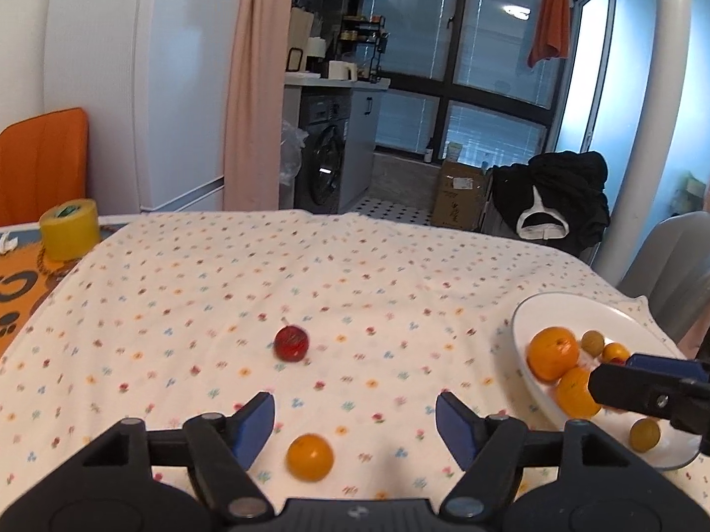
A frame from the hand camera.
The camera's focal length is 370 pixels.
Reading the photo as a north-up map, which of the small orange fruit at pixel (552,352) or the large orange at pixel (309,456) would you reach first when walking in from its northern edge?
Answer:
the small orange fruit
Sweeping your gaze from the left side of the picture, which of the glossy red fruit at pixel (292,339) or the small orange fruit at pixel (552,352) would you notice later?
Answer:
the small orange fruit
